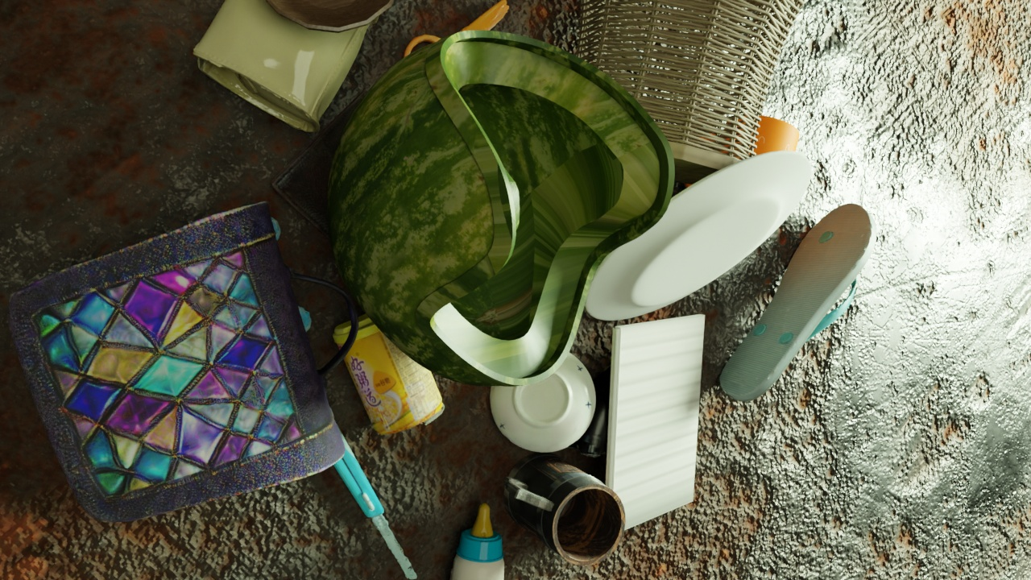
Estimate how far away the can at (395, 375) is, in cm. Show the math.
Edges: (364, 317), (413, 427)
Physical size ≈ 10.7 cm
Apparent size = √((413 − 364)² + (427 − 317)²) = 120 px
Focal length ≈ 740 px
Depth = focal length × physical size / apparent size = 740 × 10.7 / 120 = 66.0 cm
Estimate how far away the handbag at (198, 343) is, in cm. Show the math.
Edges: (39, 414), (307, 332)
Physical size ≈ 21.5 cm
Apparent size = √((307 − 39)² + (414 − 332)²) = 280 px
Depth = focal length × physical size / apparent size = 740 × 21.5 / 280 = 56.8 cm
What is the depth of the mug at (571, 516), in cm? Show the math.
Edges: (515, 466), (616, 547)
Physical size ≈ 12.2 cm
Apparent size = √((616 − 515)² + (547 − 466)²) = 129 px
Depth = focal length × physical size / apparent size = 740 × 12.2 / 129 = 70.0 cm
